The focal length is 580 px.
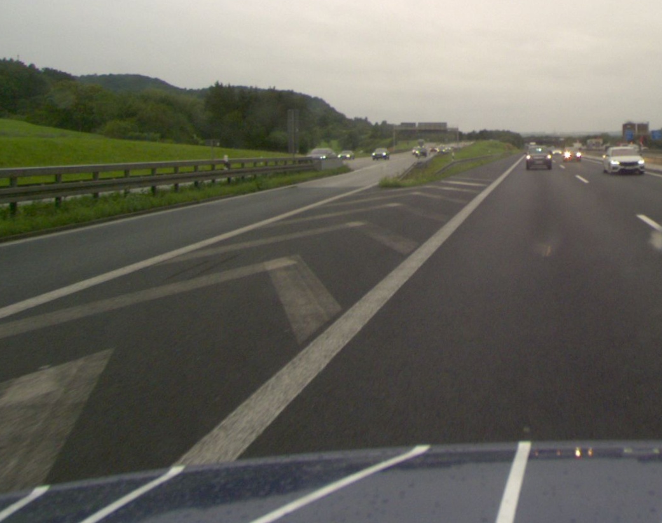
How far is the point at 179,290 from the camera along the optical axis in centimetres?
837

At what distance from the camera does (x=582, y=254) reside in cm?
816

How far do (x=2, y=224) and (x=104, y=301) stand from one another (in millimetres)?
8295

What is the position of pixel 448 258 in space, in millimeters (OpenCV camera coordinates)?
(1806, -7, 8880)

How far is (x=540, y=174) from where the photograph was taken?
101 ft

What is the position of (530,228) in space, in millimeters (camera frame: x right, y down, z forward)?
(3927, -548, 11064)

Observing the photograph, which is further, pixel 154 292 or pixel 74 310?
pixel 154 292

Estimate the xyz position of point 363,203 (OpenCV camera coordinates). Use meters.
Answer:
(1.12, -1.76, 18.44)

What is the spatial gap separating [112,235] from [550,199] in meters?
10.9

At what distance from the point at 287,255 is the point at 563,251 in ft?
14.4

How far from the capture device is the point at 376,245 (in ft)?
34.3

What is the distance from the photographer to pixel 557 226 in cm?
1099

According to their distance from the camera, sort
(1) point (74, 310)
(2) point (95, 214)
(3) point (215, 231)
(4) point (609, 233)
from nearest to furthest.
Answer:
1. (1) point (74, 310)
2. (4) point (609, 233)
3. (3) point (215, 231)
4. (2) point (95, 214)

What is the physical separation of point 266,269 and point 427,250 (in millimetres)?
2414

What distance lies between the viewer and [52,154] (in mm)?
45714

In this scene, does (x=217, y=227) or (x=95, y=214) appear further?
(x=95, y=214)

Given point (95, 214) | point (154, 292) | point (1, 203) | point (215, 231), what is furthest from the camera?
point (95, 214)

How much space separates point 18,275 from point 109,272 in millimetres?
1221

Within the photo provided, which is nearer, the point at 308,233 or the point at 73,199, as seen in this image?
the point at 308,233

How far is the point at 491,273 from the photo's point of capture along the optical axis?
297 inches

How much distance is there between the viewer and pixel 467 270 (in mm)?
7858

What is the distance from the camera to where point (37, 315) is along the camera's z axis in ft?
25.5

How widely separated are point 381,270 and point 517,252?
210cm
